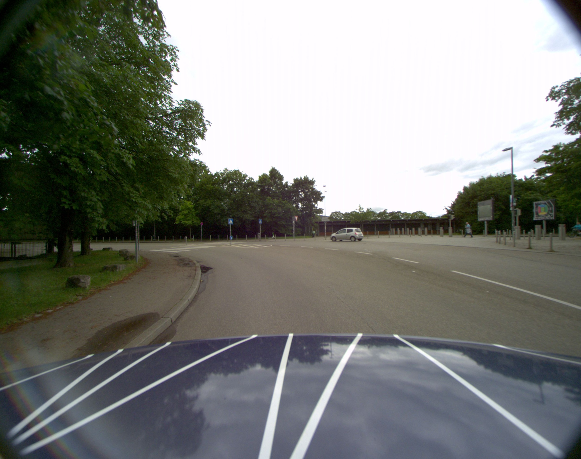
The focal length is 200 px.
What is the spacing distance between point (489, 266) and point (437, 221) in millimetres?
42731

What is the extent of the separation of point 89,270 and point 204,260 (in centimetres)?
553

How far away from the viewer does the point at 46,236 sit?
9859mm

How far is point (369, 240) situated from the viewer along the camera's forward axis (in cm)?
2233

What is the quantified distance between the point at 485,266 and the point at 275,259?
9129mm

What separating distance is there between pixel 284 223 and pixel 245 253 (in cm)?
2373

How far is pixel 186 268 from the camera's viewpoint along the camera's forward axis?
31.3ft

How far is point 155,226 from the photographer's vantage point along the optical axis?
46.2 metres

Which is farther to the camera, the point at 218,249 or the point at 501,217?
the point at 501,217

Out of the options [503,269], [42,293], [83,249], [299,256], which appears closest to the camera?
[42,293]

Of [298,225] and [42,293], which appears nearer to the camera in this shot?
[42,293]

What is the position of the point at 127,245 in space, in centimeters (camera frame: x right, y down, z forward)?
(-2220, 193, 2765)

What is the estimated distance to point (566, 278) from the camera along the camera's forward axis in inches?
217

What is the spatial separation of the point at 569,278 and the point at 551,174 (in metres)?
24.9

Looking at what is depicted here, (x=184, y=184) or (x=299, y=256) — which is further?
(x=299, y=256)

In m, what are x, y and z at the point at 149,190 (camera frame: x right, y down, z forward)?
(-6.91, -1.99, 9.92)

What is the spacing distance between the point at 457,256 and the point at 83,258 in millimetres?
21787

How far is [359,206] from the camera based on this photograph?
35.0 metres

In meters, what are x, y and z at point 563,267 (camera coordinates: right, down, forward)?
(9.00, 1.19, 6.75)

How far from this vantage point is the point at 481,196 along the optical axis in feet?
117

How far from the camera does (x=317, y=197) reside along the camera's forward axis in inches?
1663

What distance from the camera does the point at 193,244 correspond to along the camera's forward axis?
2702cm

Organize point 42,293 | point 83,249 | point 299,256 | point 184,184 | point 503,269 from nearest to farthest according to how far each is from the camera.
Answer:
point 42,293 → point 503,269 → point 184,184 → point 299,256 → point 83,249
